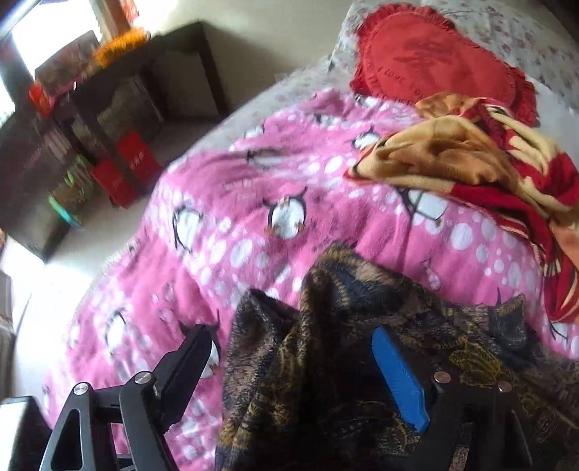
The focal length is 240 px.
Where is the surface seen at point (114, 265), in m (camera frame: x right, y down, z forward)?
(-0.246, 0.035, 0.272)

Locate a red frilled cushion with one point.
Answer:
(435, 60)

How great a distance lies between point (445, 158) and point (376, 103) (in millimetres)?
297

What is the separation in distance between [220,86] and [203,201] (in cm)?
149.5

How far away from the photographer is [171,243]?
245 millimetres

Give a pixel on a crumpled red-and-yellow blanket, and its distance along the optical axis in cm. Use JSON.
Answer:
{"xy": [482, 158], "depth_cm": 14.1}

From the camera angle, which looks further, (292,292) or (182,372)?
(292,292)

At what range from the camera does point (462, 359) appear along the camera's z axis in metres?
0.097

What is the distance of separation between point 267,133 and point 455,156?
0.267 meters

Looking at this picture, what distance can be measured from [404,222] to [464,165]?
0.241 feet

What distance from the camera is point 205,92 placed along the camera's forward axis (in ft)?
4.493

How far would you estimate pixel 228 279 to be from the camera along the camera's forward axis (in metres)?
0.189

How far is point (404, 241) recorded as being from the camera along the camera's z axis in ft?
0.537

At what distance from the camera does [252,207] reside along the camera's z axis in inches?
8.34

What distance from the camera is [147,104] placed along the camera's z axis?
161.2 cm

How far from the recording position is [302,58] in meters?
0.936

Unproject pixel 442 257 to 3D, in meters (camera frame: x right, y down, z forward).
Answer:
(0.112, 0.013, 0.151)

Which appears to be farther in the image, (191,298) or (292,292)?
(191,298)

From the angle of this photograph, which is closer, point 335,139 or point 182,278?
point 182,278
